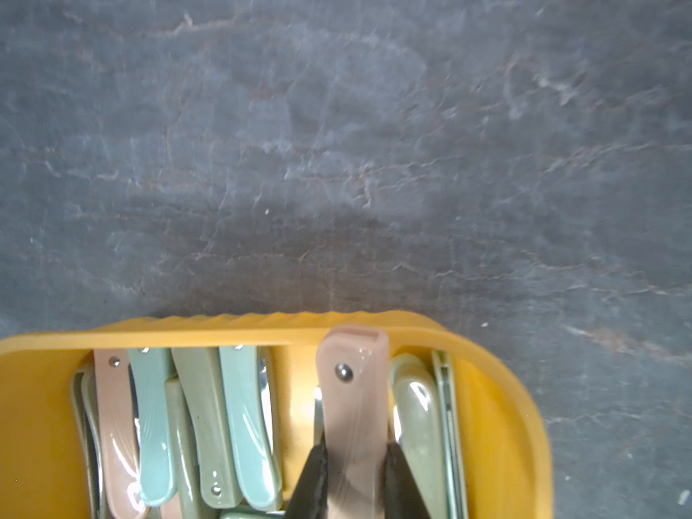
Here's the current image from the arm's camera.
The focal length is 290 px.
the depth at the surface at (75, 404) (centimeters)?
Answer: I'd estimate 16.8 cm.
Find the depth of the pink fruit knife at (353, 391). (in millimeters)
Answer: Roughly 83 mm from the viewpoint.
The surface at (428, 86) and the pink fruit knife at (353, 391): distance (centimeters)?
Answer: Estimated: 14.5 cm.
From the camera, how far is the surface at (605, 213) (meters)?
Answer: Estimated at 0.147 m.
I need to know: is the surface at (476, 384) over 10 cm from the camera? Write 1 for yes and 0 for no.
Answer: 1
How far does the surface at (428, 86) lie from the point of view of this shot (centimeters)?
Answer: It's 15.2 cm away.
